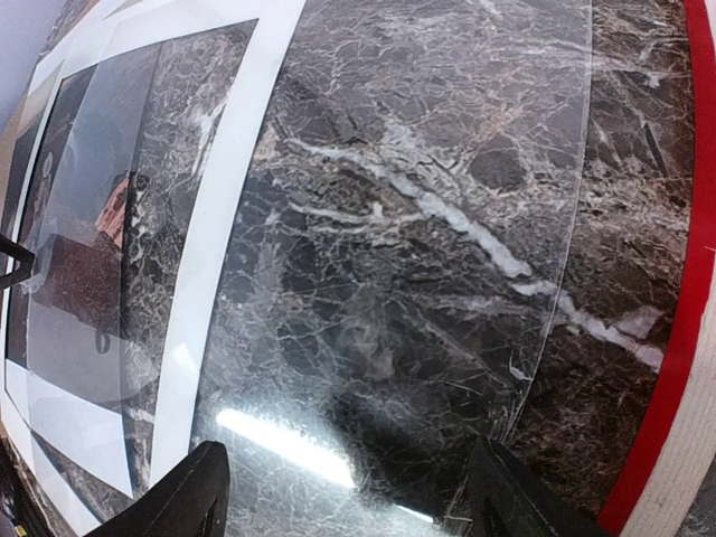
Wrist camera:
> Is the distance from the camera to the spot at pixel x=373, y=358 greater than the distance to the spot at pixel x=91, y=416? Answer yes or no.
no
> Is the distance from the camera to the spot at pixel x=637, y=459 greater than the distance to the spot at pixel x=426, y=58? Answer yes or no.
no
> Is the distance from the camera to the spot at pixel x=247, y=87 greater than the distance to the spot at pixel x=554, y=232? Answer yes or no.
yes
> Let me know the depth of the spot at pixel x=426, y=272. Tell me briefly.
Somewhere near 10.8 centimetres.
